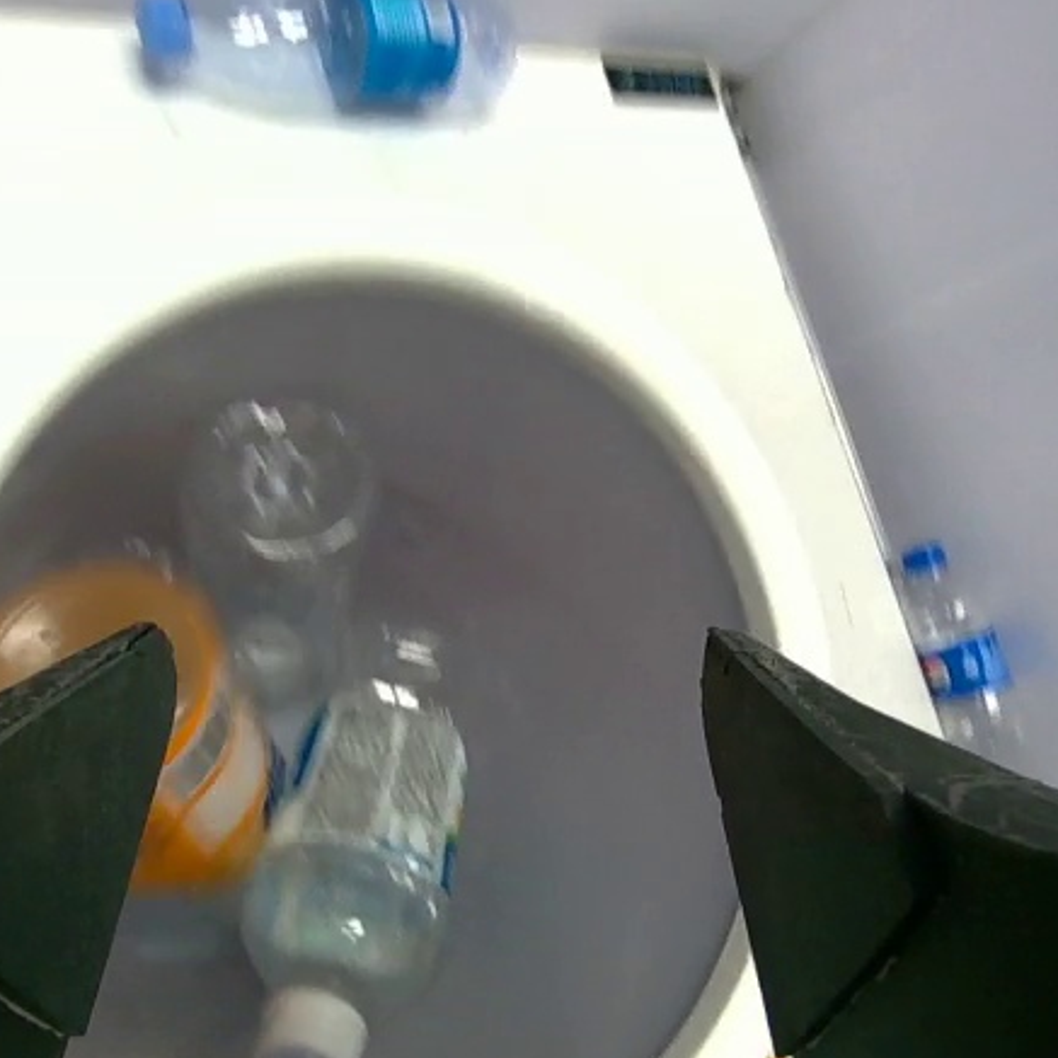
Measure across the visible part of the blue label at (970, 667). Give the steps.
Real size ≈ 5.6 cm
Opposite edges: (927, 683), (1002, 657)
Size in the image = √((1002 − 927)² + (683 − 657)²) = 79 px
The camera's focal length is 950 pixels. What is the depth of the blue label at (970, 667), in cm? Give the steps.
Distance from the camera = focal length × real size ÷ size in the image = 950 × 5.6 ÷ 79 = 67.3 cm
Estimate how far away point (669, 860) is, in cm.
30.3
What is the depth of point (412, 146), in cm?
60.2
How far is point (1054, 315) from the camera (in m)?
0.64
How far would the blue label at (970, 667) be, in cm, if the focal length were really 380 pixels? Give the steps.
Distance from the camera = focal length × real size ÷ size in the image = 380 × 5.6 ÷ 79 = 26.9 cm
